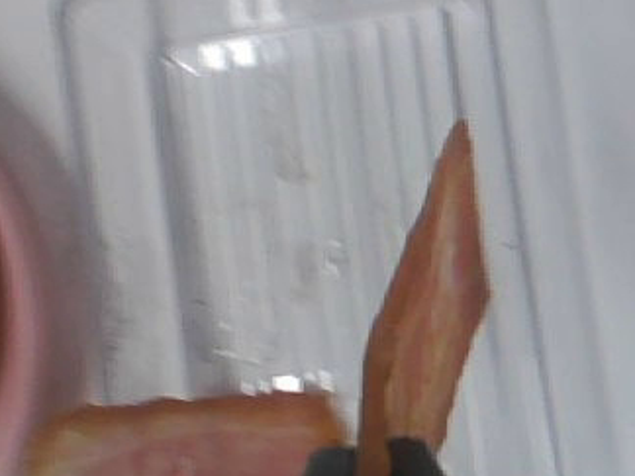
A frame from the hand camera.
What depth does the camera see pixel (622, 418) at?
roughly 303 mm

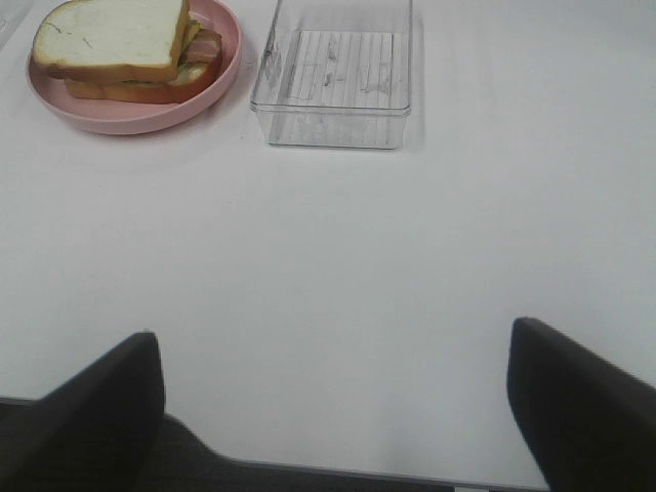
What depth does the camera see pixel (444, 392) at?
roughly 327 mm

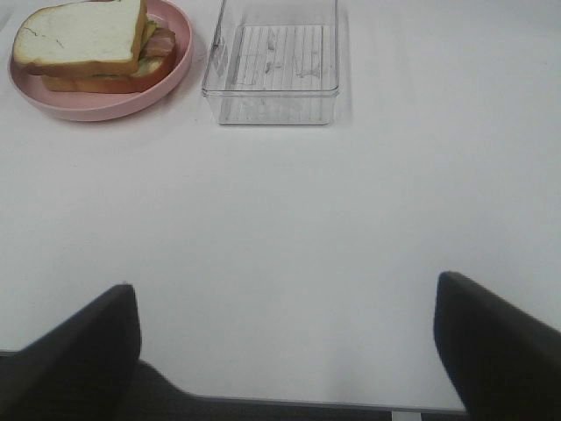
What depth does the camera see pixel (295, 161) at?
roughly 423 mm

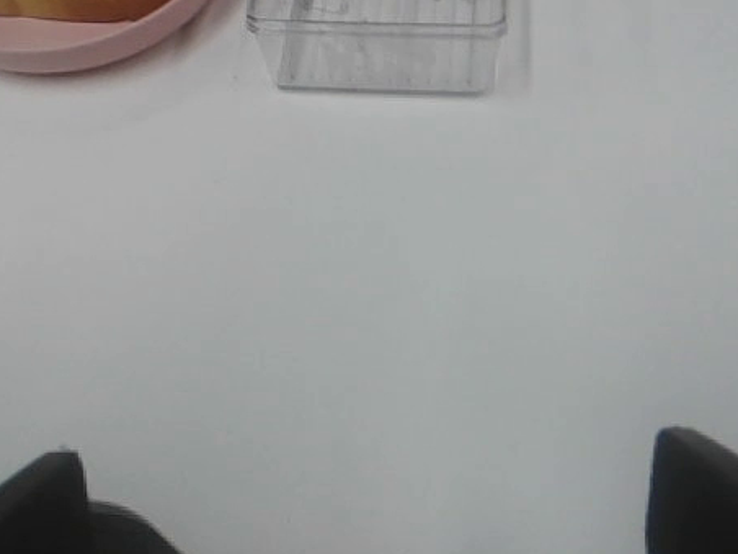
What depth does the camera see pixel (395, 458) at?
roughly 340 mm

